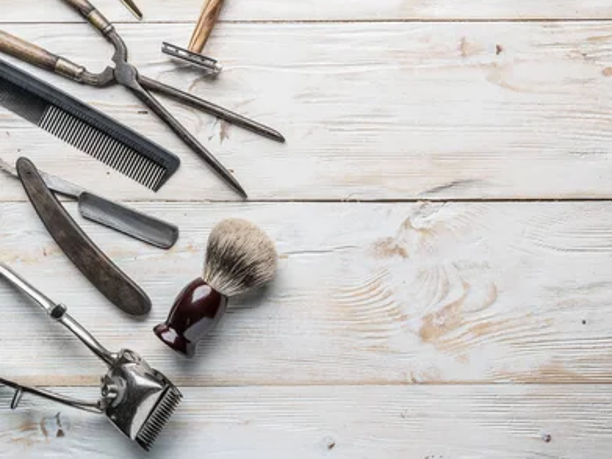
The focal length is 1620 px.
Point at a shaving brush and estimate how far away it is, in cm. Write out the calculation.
Pixel: (218, 282)
Edge pixels: (169, 346), (260, 231)
Apparent size = sqrt((260 - 169)**2 + (346 - 231)**2) = 147 px
True size ~ 11.1 cm
Depth = focal length * true size / apparent size = 1620 * 11.1 / 147 = 122.3 cm
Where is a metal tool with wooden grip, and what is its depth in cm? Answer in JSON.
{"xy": [212, 8], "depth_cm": 125.5}
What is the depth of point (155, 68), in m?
1.26
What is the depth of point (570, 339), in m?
1.26
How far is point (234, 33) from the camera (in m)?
1.27
